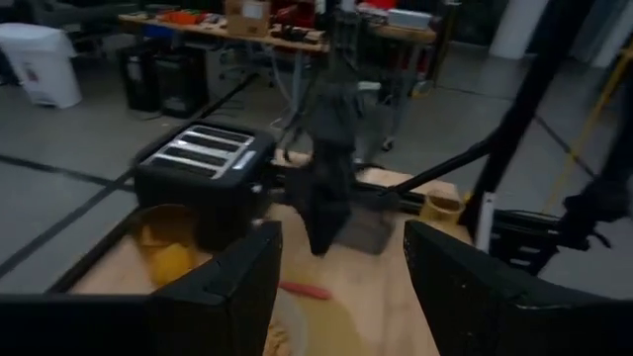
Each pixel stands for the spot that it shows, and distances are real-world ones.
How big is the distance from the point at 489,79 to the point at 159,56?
4.884 m

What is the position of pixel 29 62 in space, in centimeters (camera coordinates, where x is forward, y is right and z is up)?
(263.7, -240.7, 98.0)

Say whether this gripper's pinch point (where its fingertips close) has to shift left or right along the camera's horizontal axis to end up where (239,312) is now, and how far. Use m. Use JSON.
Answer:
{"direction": "left", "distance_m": 0.026}

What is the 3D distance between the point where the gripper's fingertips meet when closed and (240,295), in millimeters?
51

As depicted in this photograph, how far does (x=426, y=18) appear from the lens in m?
2.434

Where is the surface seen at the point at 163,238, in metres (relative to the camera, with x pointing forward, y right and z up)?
(0.492, -0.239, -0.090)

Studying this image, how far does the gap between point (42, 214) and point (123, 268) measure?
1742 millimetres

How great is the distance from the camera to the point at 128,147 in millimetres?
2515

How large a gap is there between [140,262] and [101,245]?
84 millimetres

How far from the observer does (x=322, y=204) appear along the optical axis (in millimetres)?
479

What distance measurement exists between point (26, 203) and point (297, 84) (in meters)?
2.326

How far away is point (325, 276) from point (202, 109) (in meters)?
3.044

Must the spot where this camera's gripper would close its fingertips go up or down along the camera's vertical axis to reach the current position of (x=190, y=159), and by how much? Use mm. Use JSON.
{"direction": "up", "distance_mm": 59}

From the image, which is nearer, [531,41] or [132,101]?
[132,101]

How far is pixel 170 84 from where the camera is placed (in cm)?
293.6

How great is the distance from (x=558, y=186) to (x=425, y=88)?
7.895 feet

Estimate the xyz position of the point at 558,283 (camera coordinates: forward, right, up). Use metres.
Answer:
(1.824, 1.380, -0.591)

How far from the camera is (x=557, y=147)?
3.465 meters

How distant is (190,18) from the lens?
9.609ft

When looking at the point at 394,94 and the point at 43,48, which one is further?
the point at 394,94

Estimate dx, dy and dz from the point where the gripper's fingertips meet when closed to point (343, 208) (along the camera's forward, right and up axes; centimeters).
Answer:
(37.0, 2.7, -2.2)

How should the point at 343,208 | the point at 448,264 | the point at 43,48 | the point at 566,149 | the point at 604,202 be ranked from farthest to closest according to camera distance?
the point at 566,149, the point at 43,48, the point at 604,202, the point at 343,208, the point at 448,264

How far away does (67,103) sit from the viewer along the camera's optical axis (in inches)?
116.54

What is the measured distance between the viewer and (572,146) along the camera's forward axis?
3.485 meters

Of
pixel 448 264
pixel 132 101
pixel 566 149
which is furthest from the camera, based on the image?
pixel 566 149

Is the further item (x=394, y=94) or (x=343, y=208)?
(x=394, y=94)

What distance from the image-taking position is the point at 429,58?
4463mm
